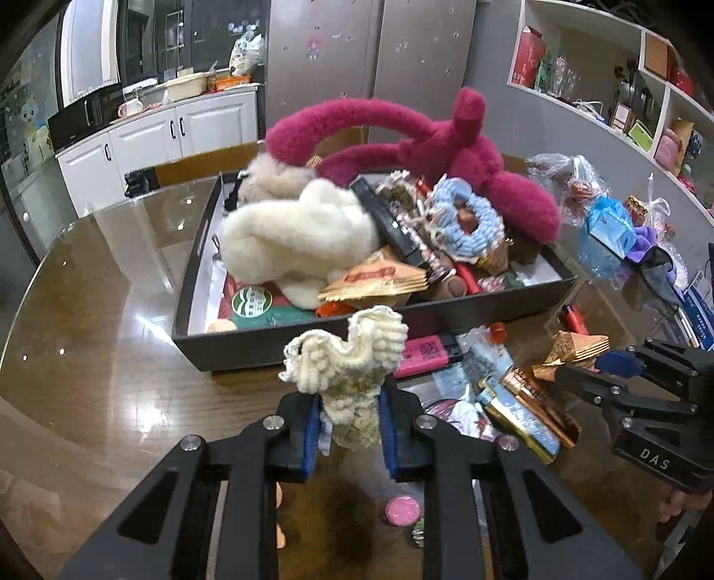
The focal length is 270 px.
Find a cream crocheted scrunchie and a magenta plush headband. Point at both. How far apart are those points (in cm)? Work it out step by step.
Cream crocheted scrunchie: at (347, 357), depth ≈ 9.0 cm
Magenta plush headband: at (446, 147), depth ≈ 19.7 cm
Offset in the image plane ≈ 16.9 cm
Depth offset = 19.7 − 9.0 = 10.7 cm
Straight-line distance = √(offset in the image plane² + depth offset²) = √(16.9² + 10.7²) = 20.0 cm
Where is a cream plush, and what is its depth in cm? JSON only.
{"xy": [294, 231], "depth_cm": 13.9}
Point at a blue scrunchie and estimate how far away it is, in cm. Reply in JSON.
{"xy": [468, 227], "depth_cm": 19.2}
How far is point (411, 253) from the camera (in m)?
0.15
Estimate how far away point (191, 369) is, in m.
0.16
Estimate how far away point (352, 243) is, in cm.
15.3
